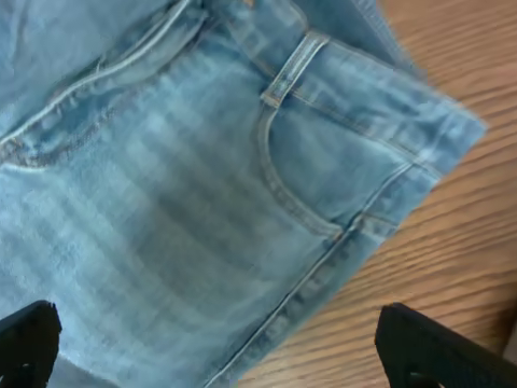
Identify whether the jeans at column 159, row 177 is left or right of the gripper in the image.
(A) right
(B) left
B
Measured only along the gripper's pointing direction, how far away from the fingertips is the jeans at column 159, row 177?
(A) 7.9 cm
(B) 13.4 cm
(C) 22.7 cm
B
